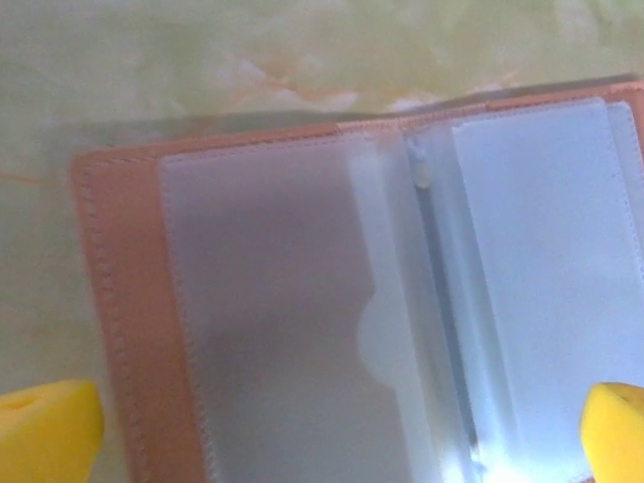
Operator: If you measured straight from the surface at <480, 436> to the surface at <36, 43> with a ruler, what would you get?
Robot: 143 mm
Operator: Determine whether the surface at <519, 4> or the surface at <69, 365> is closer to the camera.
Robot: the surface at <69, 365>
Operator: distance camera the surface at <304, 271>
Robot: 121 mm
